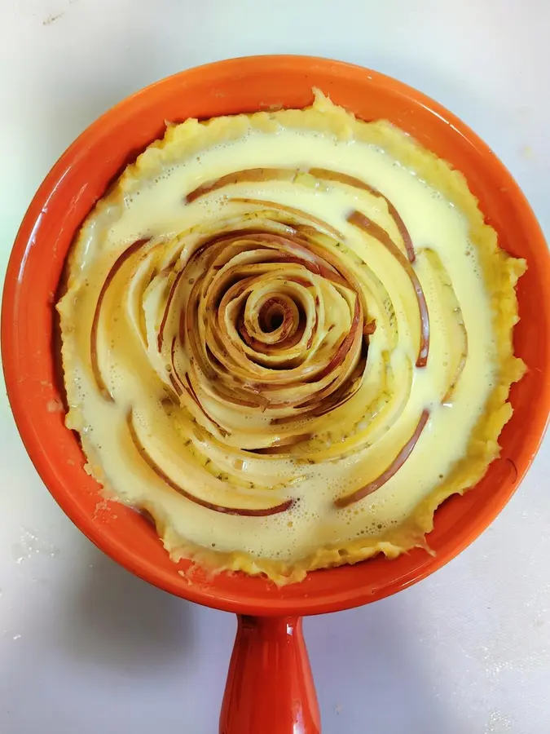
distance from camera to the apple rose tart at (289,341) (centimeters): 34.2
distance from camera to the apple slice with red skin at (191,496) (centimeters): 35.9
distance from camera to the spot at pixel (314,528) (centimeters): 36.2
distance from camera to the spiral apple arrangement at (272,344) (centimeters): 34.1
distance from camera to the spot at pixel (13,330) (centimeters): 35.0
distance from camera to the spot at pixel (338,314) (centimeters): 34.6
